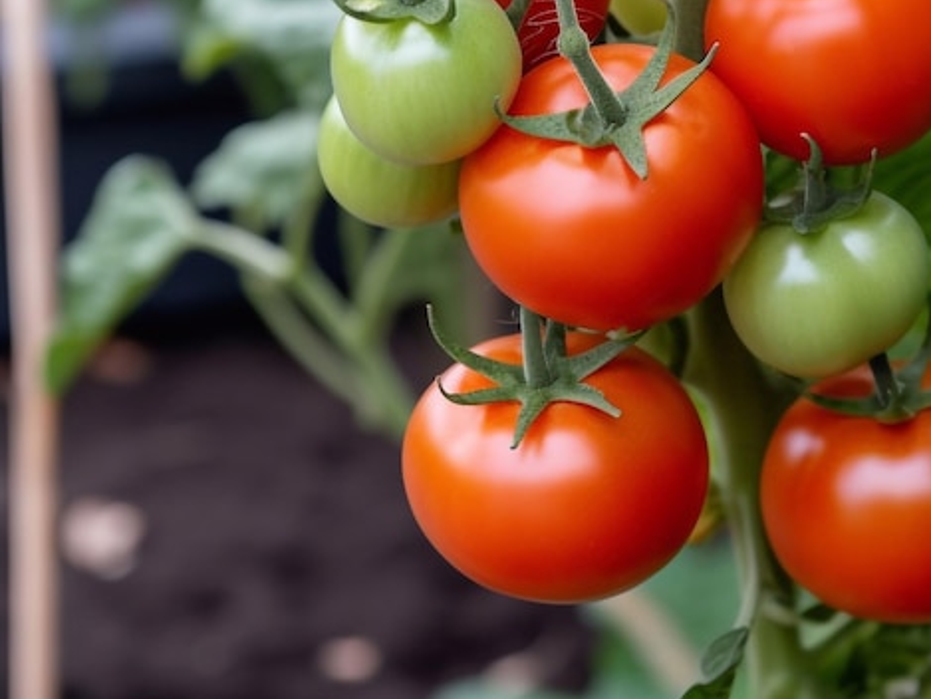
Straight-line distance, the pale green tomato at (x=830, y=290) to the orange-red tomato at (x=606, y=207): six centimetres.
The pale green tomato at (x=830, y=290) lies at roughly fifty-seven centimetres from the camera.
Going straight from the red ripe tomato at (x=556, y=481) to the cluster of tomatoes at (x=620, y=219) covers eight centimetres.
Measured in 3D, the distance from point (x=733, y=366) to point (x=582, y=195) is eleven centimetres.
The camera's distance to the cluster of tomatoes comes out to fifty-four centimetres.
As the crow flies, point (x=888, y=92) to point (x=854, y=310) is five centimetres.
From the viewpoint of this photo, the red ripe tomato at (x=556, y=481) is fifty-nine centimetres away.
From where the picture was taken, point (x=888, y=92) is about fifty-seven centimetres away.
